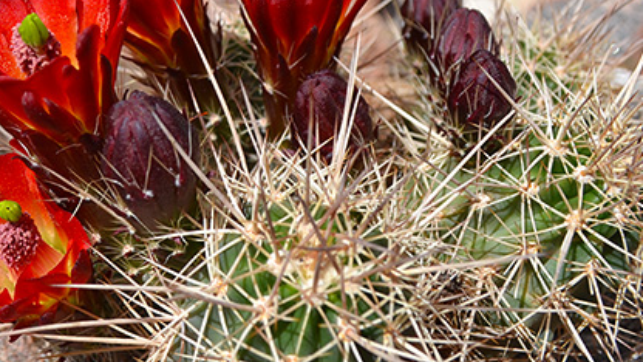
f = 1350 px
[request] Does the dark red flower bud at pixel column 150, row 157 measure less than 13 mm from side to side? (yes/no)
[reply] No
